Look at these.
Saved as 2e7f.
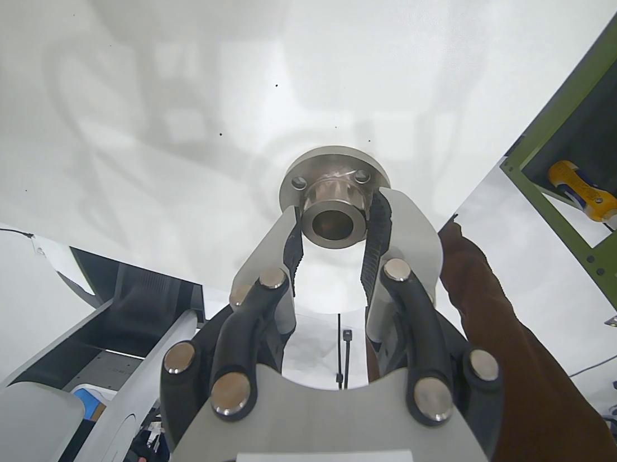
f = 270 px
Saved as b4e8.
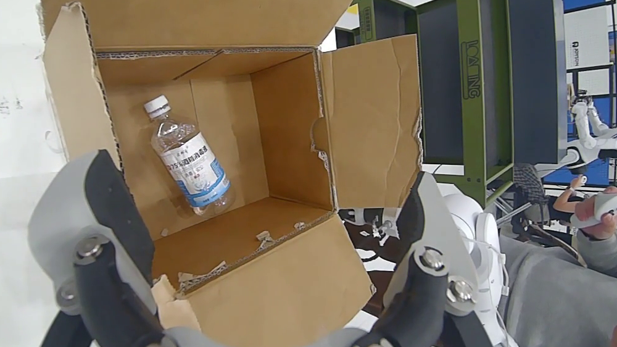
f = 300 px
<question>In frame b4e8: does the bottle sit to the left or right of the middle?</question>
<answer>left</answer>
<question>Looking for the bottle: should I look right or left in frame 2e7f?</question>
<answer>right</answer>
